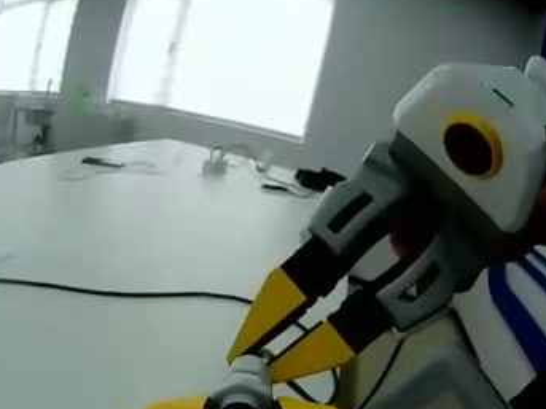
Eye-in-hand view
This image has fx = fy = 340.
(1) For this image, determine the depth of the spot at pixel 322,144.
Solution: About 2.40 meters.
(2) For this image, determine the depth of the spot at pixel 198,199.
Solution: About 1.02 meters.
(3) For this image, determine the depth of the spot at pixel 131,101.
Solution: About 2.73 meters.
(4) For this image, determine the depth of the spot at pixel 101,34.
Solution: About 2.65 meters.
(5) For this image, determine the depth of the spot at pixel 387,86.
Solution: About 2.19 meters.
(6) For this image, determine the depth of the spot at pixel 83,81.
Solution: About 2.79 meters.
